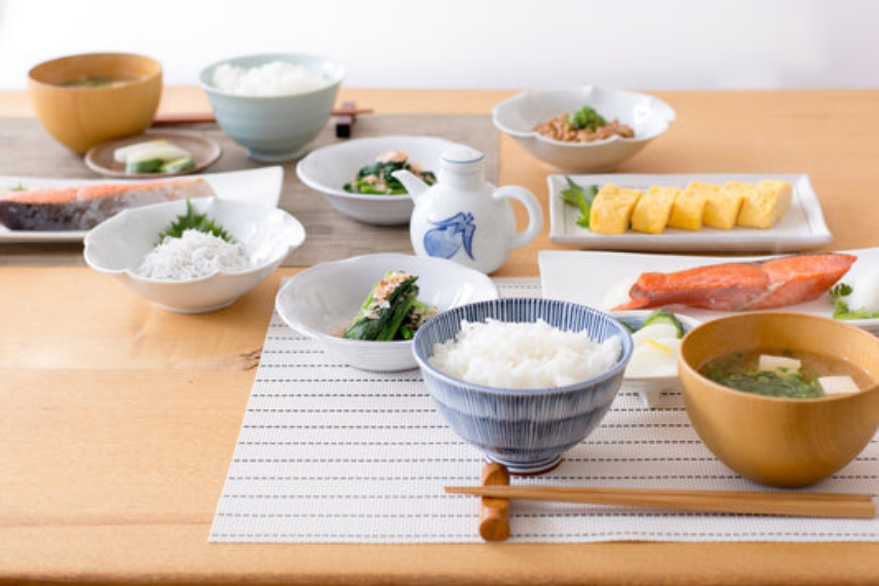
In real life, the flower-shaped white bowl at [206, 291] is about 5.7 inches long.
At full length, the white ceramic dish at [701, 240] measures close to 7.6 inches.
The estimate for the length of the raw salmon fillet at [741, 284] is 5.8 inches.
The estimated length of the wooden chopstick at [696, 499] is 8.7 inches.
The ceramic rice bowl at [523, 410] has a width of 3.9 inches.
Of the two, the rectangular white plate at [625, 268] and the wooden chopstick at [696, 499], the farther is the rectangular white plate.
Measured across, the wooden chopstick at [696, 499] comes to 0.3 inches.
